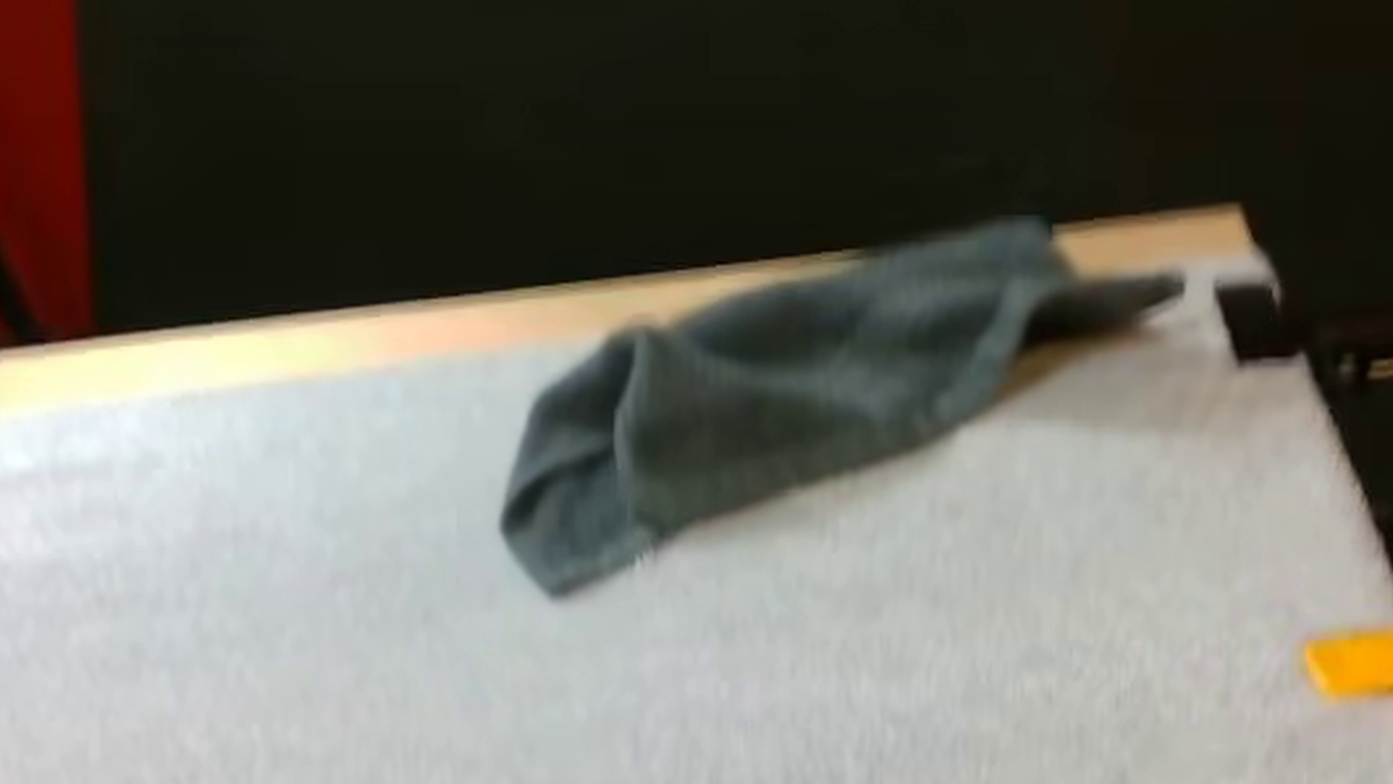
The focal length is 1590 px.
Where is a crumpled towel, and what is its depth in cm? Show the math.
Location: (804, 389)
Endpoints: (505, 501), (1068, 264)
Size in pixels = sqrt((1068 - 505)^2 + (501 - 264)^2) = 611 px
Real size ≈ 25.9 cm
Distance = focal length * real size / size in pixels = 1590 * 25.9 / 611 = 67.4 cm
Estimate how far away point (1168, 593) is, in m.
0.561
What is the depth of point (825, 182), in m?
1.119
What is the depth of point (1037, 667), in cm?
54.3
